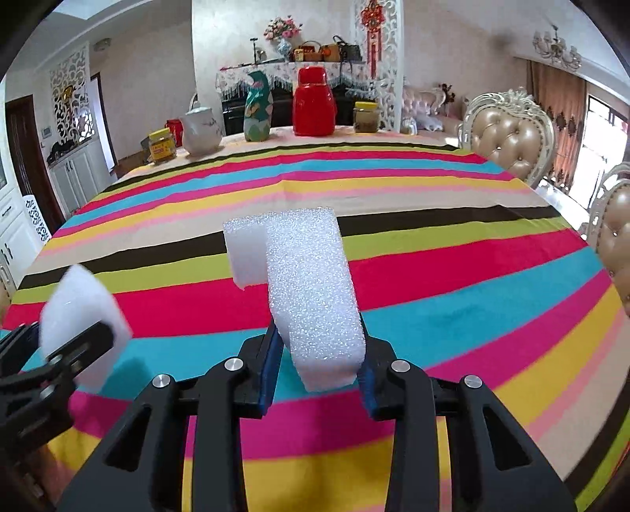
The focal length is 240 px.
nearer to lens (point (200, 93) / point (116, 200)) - point (116, 200)
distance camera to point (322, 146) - 59.4 cm
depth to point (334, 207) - 34.1 cm
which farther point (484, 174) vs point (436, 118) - point (436, 118)
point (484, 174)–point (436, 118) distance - 282.8 cm
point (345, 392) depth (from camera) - 15.0 cm
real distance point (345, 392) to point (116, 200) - 64.1 cm
